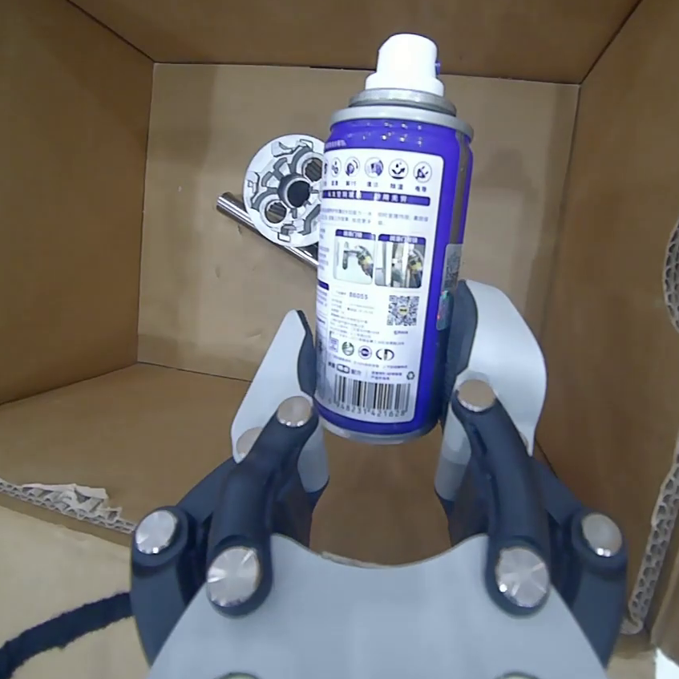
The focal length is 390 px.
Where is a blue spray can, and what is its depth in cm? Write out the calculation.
Pixel: (386, 273)
Edges: (372, 442), (409, 34)
Size in the image = √((409 - 372)² + (442 - 34)²) = 410 px
Physical size ≈ 11.1 cm
Depth = focal length · physical size / size in the image = 390 · 11.1 / 410 = 10.6 cm
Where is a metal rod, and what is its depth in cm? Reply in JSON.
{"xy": [232, 206], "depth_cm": 25.1}
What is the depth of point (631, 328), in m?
0.139
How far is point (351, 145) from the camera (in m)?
0.094
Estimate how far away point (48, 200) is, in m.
0.208
